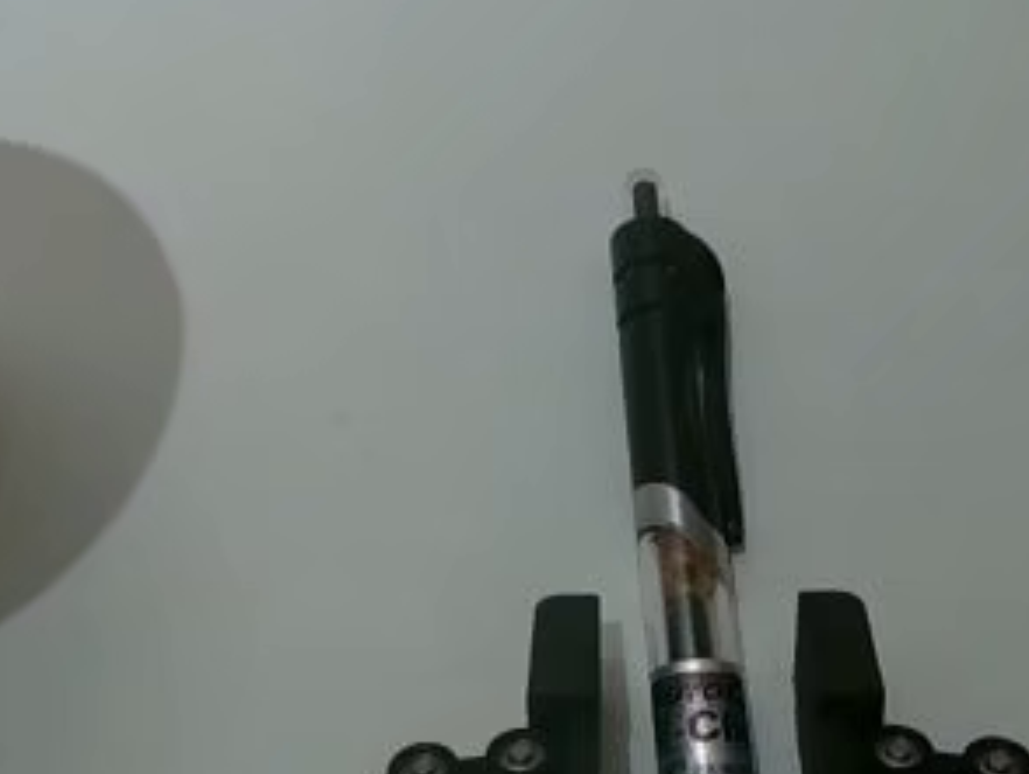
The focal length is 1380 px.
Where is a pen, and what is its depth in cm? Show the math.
Location: (677, 460)
Edges: (642, 554), (736, 547)
Size in pixels = sqrt((736 - 642)^2 + (554 - 547)^2) = 94 px
Actual size: about 1.3 cm
Distance = focal length * actual size / size in pixels = 1380 * 1.3 / 94 = 19.1 cm
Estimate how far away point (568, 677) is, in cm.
16.1
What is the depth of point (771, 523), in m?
0.193
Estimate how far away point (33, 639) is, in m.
0.187
